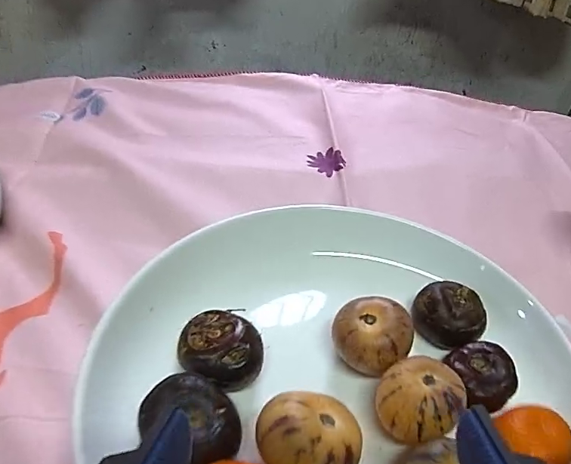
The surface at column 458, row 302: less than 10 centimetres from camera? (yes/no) no
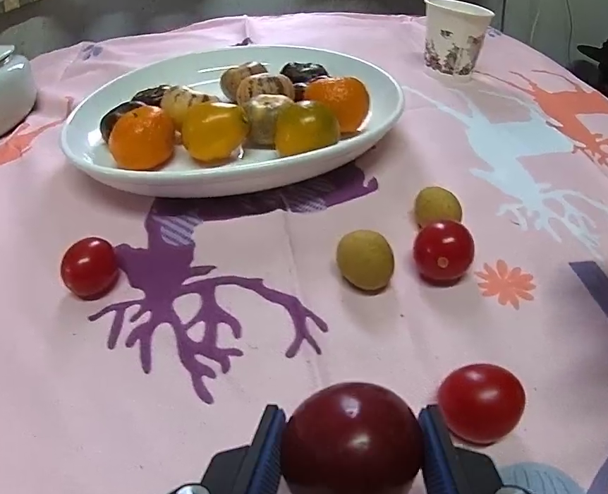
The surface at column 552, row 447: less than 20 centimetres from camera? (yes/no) yes
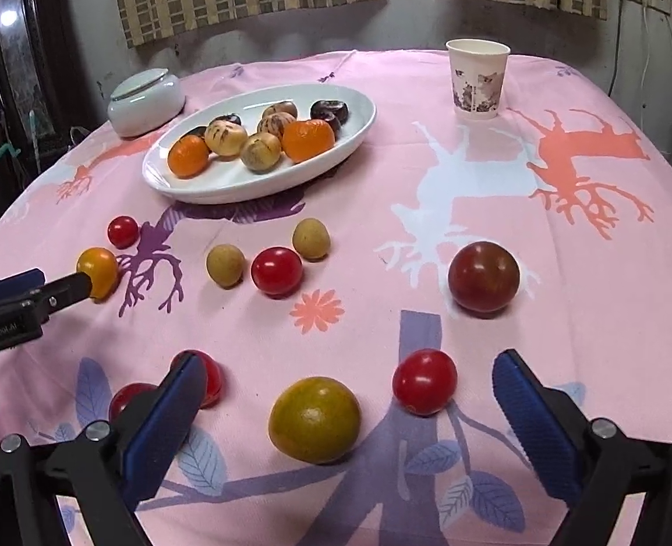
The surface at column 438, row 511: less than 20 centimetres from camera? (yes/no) yes
